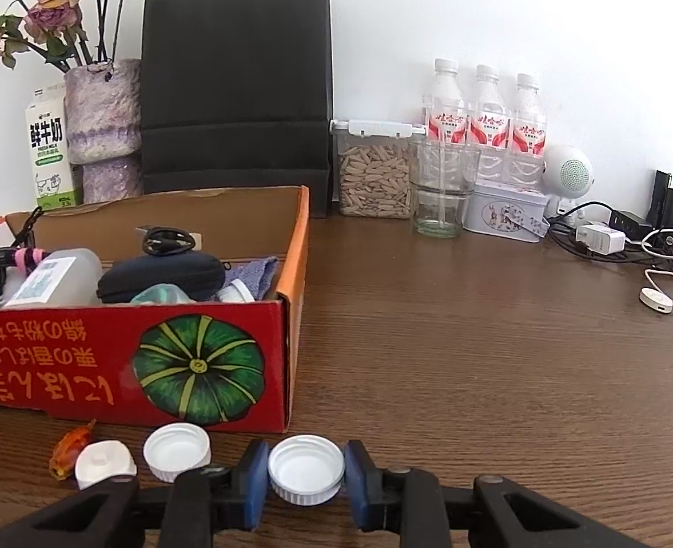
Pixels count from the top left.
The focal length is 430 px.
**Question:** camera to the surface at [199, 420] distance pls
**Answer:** 19 centimetres.

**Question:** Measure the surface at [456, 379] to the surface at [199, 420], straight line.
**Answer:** 15 centimetres.

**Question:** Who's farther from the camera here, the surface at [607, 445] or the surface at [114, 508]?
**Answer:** The surface at [607, 445].

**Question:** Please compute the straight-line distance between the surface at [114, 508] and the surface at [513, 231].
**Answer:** 54 centimetres.

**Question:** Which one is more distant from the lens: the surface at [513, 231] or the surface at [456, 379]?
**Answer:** The surface at [513, 231].

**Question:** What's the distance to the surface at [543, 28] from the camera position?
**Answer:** 53 centimetres.

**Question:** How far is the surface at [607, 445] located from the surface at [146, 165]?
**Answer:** 60 centimetres.

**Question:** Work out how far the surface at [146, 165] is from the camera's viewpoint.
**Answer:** 54 centimetres.

